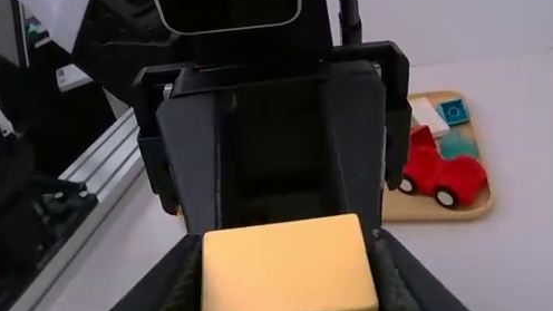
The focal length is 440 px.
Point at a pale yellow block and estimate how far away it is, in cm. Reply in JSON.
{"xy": [288, 285], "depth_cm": 8.1}
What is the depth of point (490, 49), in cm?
76.7
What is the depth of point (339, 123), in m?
0.133
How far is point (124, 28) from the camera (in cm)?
24.6
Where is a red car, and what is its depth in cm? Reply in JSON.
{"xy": [454, 182], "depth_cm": 46.5}
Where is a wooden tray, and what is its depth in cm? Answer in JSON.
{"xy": [401, 207], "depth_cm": 48.5}
